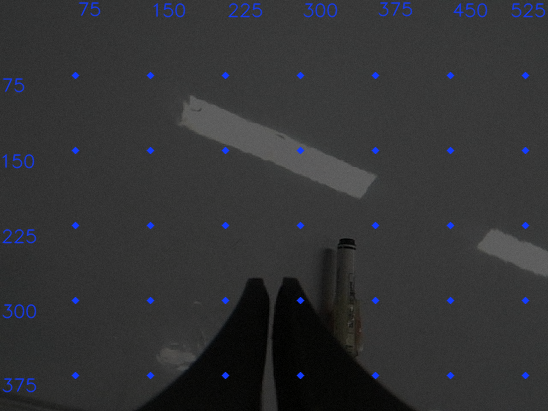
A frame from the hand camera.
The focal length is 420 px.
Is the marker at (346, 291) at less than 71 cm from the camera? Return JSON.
{"estimate": true}
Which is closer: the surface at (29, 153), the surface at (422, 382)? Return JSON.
{"estimate": "surface at (29, 153)"}
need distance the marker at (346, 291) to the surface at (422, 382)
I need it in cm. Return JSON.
{"estimate_cm": 11.3}
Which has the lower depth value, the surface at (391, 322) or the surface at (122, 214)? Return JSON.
{"estimate": "surface at (122, 214)"}
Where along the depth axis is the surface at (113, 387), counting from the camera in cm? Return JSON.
{"estimate_cm": 25.7}
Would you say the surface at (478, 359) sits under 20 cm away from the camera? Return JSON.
{"estimate": false}
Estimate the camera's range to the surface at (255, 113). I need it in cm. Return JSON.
{"estimate_cm": 34.4}
